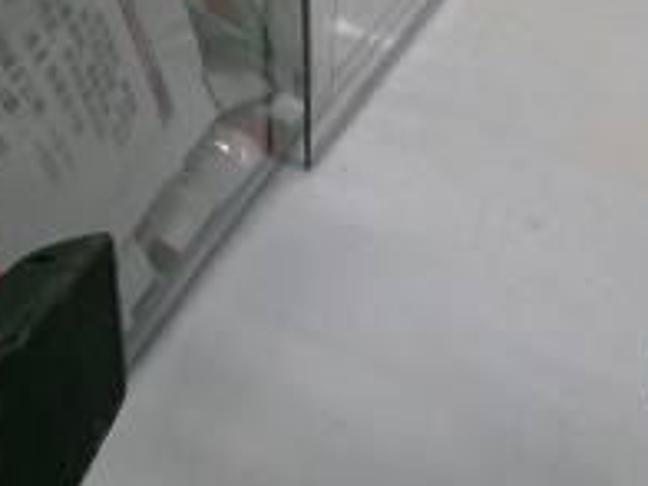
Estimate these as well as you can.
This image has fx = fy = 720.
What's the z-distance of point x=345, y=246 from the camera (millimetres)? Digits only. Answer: 193
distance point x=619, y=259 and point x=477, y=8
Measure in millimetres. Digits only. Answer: 121
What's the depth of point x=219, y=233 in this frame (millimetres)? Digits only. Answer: 187
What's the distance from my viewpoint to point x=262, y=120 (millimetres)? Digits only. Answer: 201
